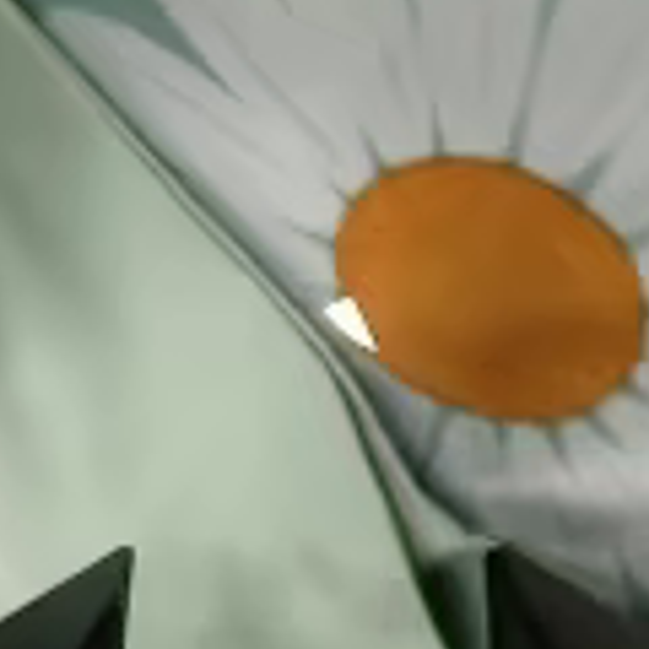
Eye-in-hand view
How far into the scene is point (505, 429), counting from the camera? 6.5 in.
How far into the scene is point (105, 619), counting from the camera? 6.7 in.
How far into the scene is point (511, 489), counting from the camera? 6.8 in.
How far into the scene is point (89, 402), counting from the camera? 7.5 in.
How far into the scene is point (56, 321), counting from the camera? 7.1 in.
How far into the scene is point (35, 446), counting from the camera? 7.9 in.
